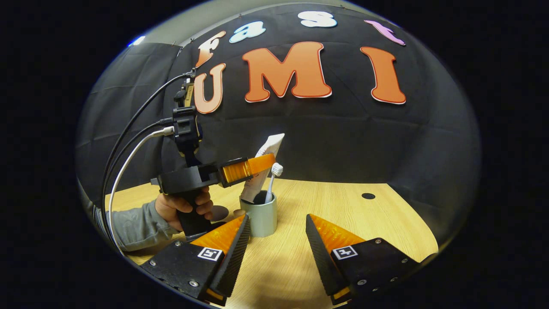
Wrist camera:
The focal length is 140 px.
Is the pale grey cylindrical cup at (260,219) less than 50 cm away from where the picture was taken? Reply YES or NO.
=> YES
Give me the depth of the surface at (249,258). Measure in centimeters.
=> 17.8 cm
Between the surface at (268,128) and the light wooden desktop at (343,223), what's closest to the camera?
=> The light wooden desktop at (343,223)
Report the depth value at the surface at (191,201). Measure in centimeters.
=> 15.3 cm
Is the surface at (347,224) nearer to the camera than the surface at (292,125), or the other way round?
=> The surface at (347,224)
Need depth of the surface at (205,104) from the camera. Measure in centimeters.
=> 60.1 cm
